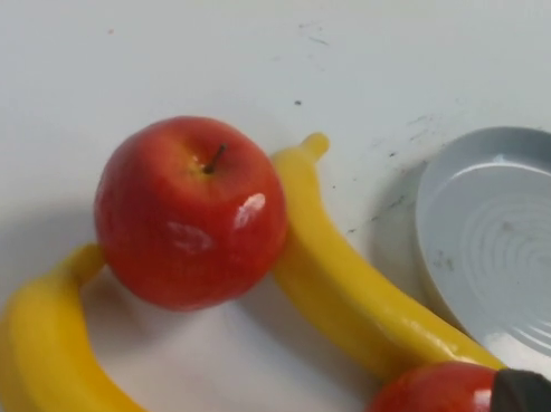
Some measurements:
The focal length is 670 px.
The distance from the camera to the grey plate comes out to 39cm.
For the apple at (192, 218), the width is 8cm.
